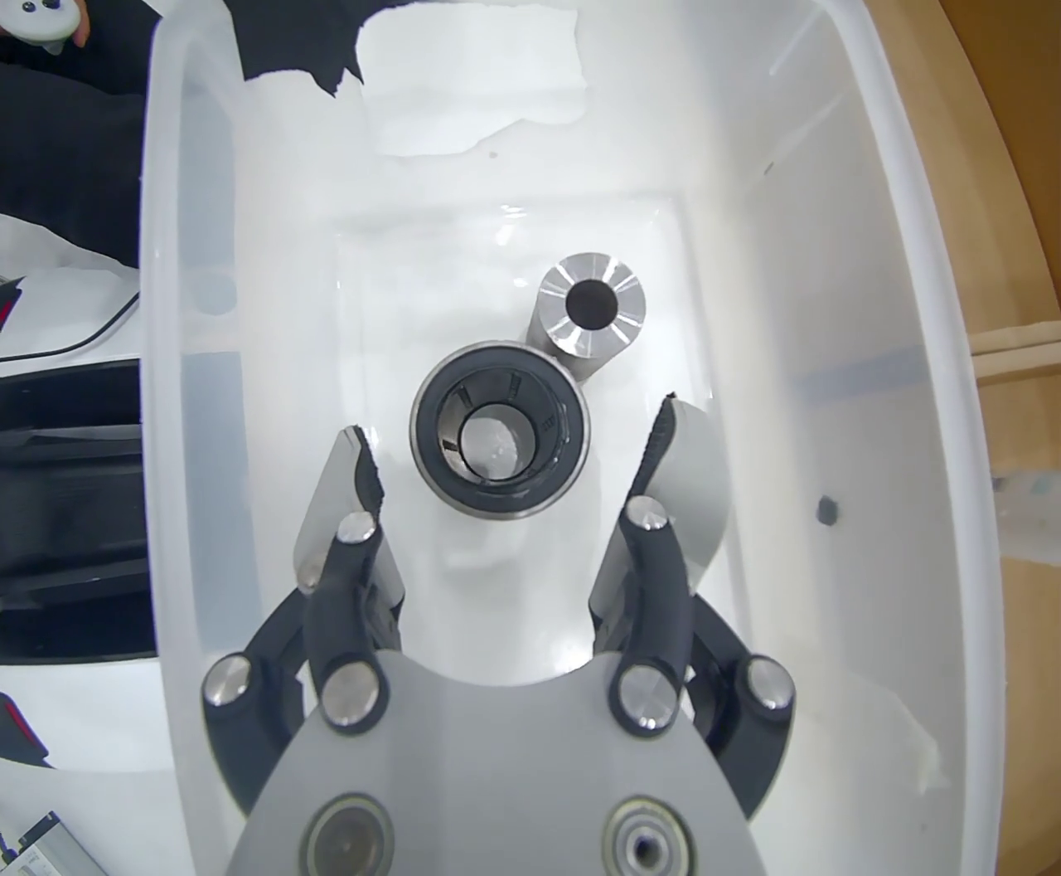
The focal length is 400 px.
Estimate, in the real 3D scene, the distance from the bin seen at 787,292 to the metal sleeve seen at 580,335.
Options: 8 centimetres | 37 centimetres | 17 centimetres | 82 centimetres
8 centimetres
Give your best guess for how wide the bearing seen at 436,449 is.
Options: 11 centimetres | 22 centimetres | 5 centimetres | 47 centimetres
5 centimetres
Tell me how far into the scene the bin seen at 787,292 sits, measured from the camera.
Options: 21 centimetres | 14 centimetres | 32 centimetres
14 centimetres
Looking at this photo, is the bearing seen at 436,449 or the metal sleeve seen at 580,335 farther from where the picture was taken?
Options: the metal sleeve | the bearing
the metal sleeve
